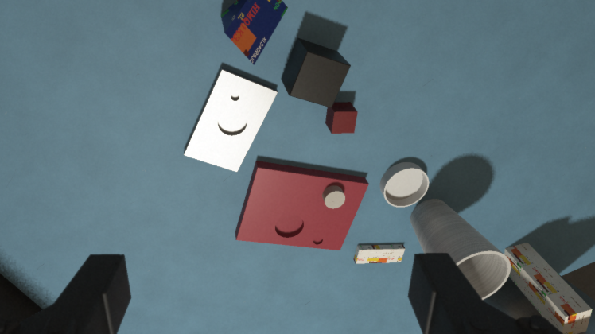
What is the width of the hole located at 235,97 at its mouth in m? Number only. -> 0.01
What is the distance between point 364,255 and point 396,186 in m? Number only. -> 0.13
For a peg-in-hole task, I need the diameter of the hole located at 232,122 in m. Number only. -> 0.04
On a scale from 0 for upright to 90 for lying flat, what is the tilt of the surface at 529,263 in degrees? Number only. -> 0
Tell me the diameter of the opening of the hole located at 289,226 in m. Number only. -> 0.04
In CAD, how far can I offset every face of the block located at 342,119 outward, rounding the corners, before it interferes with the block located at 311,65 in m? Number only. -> 0.02
